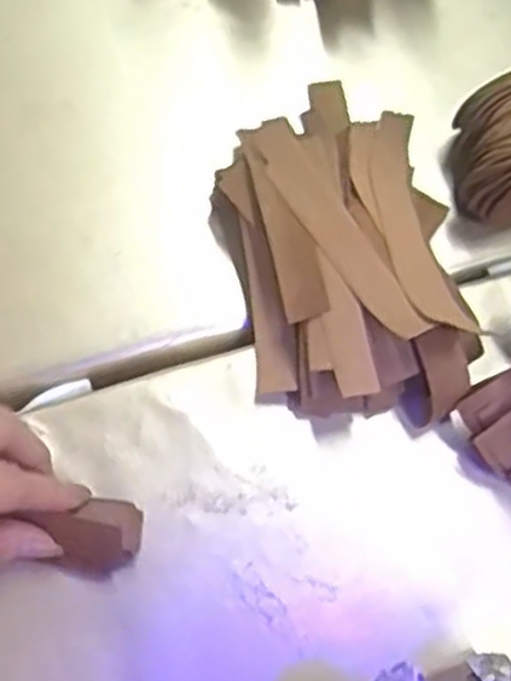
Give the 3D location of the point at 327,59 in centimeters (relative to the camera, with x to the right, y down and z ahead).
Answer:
(3.8, -14.7, 47.4)

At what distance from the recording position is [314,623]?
0.365 metres

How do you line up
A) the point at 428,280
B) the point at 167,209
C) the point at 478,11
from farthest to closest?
the point at 478,11 → the point at 167,209 → the point at 428,280

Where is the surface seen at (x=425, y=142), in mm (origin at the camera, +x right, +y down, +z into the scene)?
(87, -101, 462)

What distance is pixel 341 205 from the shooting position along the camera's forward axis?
40.0 cm

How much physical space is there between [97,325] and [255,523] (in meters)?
0.120

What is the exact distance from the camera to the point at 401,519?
38.6 centimetres

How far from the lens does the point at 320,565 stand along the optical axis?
0.374 meters

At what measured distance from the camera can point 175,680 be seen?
355mm

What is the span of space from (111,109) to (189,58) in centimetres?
4.9

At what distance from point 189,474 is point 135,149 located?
171 mm

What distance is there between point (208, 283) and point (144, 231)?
0.041 metres

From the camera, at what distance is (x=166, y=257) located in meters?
0.429

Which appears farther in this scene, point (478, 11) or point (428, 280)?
point (478, 11)

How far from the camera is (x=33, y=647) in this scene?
357 millimetres

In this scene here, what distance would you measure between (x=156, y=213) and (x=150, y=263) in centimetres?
2.7

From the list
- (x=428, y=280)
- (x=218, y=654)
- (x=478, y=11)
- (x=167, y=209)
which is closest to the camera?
(x=218, y=654)

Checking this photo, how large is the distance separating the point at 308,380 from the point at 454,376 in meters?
0.064

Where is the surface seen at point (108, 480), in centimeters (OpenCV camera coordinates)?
(-6.5, 6.2, 38.0)

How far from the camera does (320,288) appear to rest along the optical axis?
0.386 metres

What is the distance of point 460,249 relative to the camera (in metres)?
0.448

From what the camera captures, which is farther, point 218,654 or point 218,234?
point 218,234

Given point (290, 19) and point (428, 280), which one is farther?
point (290, 19)
